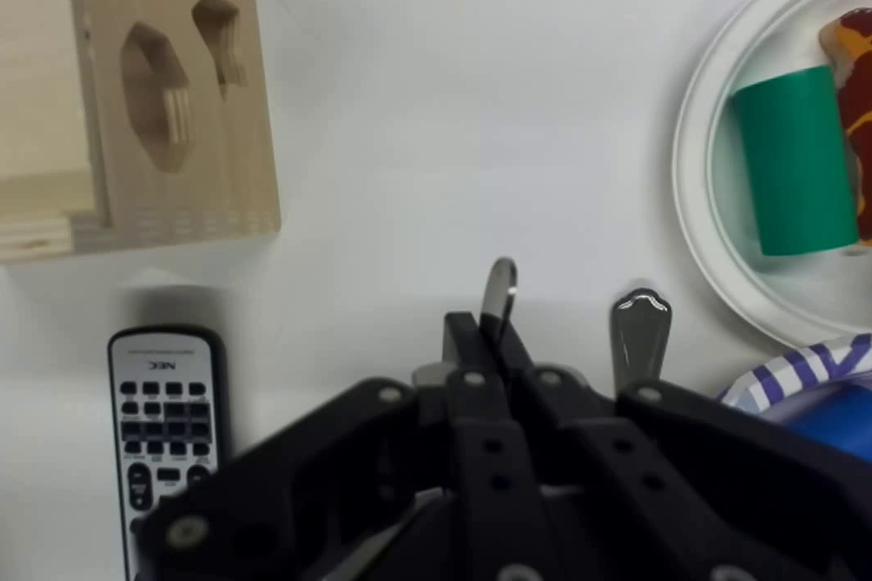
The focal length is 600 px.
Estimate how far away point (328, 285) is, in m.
0.261
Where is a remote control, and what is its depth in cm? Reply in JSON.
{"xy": [168, 357], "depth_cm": 24.9}
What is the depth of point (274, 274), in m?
0.264
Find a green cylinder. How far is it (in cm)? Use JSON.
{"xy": [786, 109], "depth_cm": 20.4}
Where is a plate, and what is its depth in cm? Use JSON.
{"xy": [809, 298], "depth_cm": 22.9}
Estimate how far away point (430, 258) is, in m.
0.252
